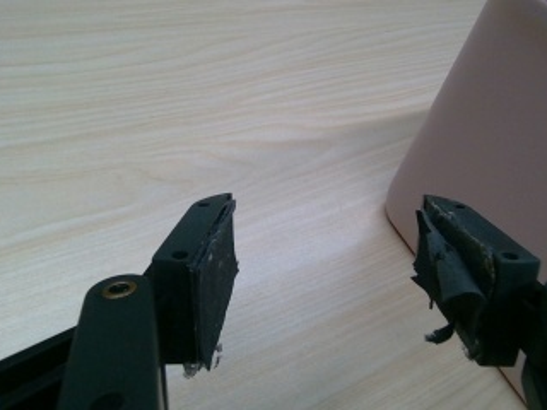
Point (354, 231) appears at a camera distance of 0.201m.
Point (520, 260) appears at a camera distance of 0.067m.
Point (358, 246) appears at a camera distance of 0.196m.
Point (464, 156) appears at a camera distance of 0.147m.
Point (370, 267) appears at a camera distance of 0.189m.
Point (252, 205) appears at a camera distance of 0.204m.
